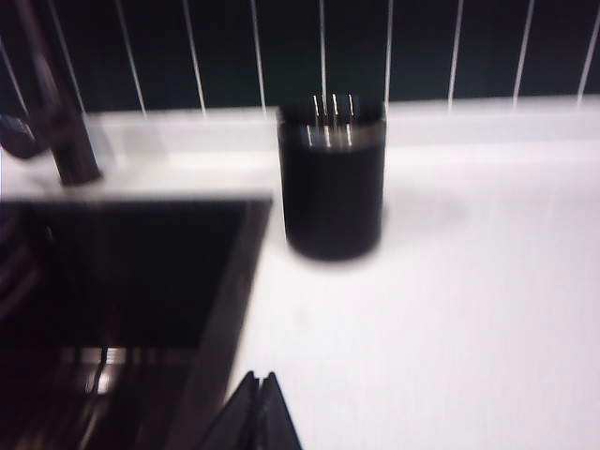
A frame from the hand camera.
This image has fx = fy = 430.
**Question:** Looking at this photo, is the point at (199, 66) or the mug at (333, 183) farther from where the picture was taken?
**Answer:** The point at (199, 66)

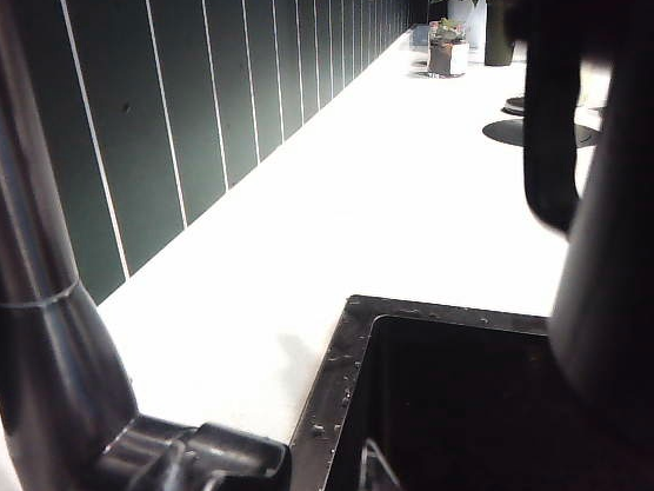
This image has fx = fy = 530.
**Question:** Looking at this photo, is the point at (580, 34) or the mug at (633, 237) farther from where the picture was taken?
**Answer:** The point at (580, 34)

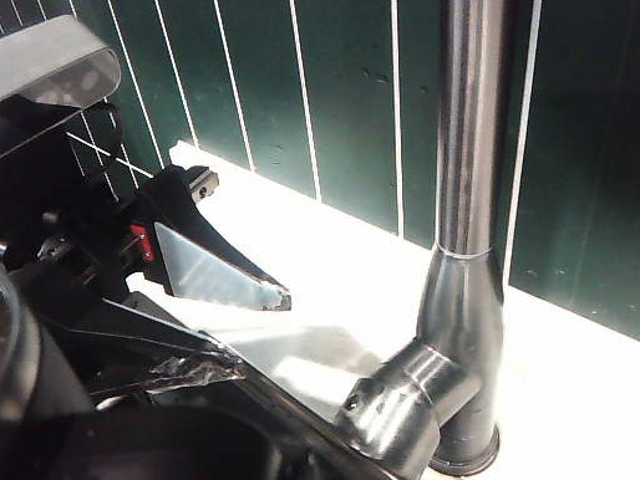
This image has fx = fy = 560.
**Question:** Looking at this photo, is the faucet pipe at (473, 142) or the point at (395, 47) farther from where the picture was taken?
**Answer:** The point at (395, 47)

